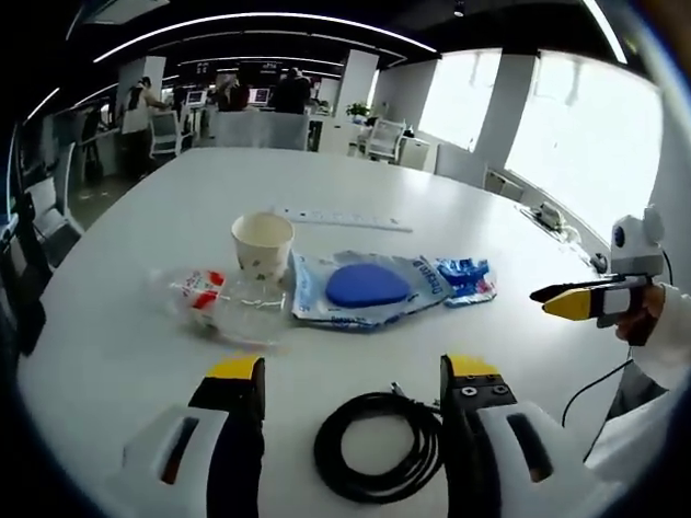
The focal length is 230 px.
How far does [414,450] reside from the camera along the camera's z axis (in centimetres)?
14.2

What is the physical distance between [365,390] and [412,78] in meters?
5.607

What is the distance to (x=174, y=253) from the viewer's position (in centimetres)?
28.3

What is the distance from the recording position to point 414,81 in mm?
3724

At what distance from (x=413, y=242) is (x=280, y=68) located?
3262mm

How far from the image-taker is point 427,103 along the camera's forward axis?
11.259 ft

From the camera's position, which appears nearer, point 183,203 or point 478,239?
point 183,203

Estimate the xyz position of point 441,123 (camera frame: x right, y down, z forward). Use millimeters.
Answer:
(1604, -2288, 3169)

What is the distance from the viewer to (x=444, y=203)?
0.705 metres

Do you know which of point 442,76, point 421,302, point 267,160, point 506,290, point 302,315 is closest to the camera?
point 302,315

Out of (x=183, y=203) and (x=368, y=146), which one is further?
(x=368, y=146)

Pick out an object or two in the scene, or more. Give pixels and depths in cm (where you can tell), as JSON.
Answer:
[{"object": "long white strip", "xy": [344, 220], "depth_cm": 45.3}, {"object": "coiled black cable", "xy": [380, 446]}, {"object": "blue-and-white wet-wipe pack", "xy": [460, 279], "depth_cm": 34.2}, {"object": "red label", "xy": [207, 297], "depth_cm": 18.1}, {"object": "white table", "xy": [138, 216]}, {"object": "paper cup", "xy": [262, 243]}]

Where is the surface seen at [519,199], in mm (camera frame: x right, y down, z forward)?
(1829, -623, 1877)

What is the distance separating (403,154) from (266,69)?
7.663 ft

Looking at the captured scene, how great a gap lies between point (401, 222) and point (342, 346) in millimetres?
343

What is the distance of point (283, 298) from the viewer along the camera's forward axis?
0.208 meters

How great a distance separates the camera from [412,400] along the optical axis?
177mm

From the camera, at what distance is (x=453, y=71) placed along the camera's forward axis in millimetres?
2647
